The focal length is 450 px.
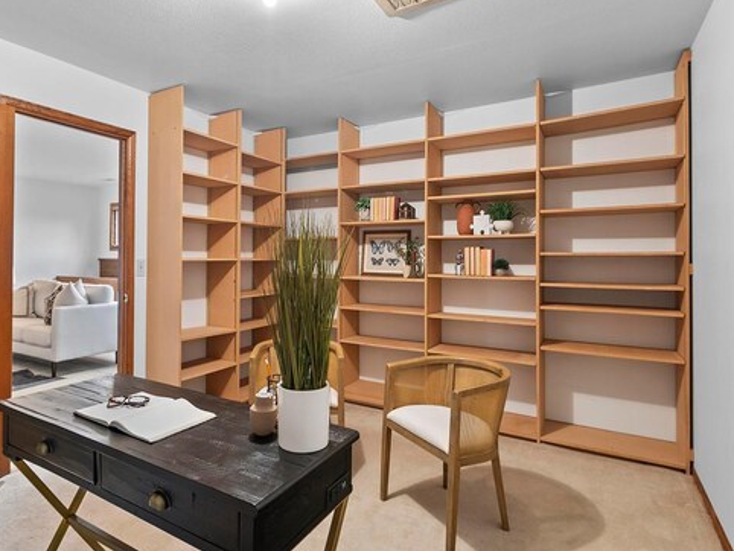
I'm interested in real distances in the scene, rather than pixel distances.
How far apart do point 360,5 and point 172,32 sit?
1062 millimetres

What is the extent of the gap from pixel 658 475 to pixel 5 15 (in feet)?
14.5

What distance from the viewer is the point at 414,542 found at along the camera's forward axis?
2.07 m

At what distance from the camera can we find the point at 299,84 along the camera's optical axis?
3149mm

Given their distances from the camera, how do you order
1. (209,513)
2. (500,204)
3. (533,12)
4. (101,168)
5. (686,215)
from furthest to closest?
(101,168) > (500,204) > (686,215) > (533,12) > (209,513)

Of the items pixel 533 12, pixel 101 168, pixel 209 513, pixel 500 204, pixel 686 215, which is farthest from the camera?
pixel 101 168

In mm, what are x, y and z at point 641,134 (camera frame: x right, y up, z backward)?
(1856, 969, -3226)

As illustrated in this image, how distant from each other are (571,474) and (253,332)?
2.87 meters

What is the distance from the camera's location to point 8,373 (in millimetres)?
2333

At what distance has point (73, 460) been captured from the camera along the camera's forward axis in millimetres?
1294

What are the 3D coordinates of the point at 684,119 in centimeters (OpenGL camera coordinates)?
(186, 93, -282)

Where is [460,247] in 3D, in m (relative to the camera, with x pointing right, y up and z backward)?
(0.75, 0.24, -3.78)

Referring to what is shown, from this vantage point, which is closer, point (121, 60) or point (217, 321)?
point (121, 60)

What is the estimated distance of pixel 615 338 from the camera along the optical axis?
332cm

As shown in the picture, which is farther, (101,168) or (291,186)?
(101,168)

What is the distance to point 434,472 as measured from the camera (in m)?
2.72

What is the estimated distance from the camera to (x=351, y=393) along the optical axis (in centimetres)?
397

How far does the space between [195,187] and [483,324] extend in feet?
8.69

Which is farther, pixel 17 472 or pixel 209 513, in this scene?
pixel 17 472

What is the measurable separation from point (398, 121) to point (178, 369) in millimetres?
2805

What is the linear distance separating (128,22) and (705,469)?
3832 millimetres

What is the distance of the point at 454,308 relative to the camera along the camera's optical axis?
383cm

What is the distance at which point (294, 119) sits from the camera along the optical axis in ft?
13.1
